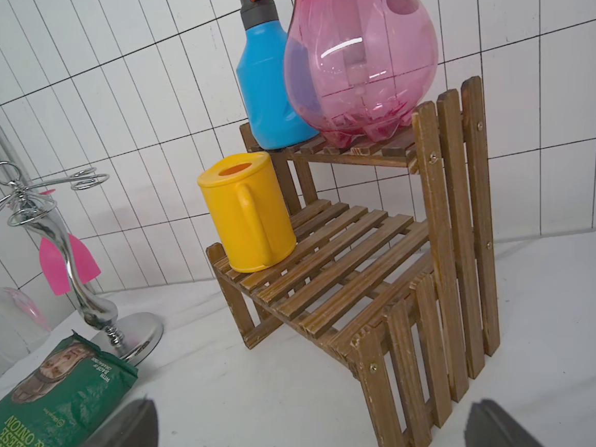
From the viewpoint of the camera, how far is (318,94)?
1.013ft

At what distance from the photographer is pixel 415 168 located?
11.04 inches

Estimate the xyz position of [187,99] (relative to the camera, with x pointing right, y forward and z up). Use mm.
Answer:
(-210, 672, 224)

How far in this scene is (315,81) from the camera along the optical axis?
0.305 meters

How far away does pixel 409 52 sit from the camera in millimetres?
279

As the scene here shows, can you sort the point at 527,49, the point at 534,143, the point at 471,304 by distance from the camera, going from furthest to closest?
the point at 534,143 > the point at 527,49 > the point at 471,304

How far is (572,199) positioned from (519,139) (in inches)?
5.47

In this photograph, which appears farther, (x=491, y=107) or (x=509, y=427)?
(x=491, y=107)

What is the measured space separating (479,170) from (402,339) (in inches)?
6.61

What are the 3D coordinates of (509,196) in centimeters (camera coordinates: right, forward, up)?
(37.5, 59.3, 4.5)

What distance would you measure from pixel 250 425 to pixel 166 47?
23.61 inches

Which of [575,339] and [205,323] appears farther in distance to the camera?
[205,323]

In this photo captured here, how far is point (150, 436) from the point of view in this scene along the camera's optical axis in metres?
0.093

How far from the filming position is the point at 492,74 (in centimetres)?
52.2

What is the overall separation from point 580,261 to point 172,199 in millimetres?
765

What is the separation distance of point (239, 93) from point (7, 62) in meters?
0.512

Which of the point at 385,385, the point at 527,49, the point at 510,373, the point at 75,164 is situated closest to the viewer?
the point at 385,385

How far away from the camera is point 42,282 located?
886mm

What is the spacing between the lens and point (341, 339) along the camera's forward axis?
291 mm

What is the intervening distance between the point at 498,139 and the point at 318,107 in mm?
401

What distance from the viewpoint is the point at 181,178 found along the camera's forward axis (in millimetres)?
756

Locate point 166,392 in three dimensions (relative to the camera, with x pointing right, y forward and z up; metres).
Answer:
(-0.195, 0.525, -0.235)

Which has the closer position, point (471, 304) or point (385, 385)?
point (385, 385)
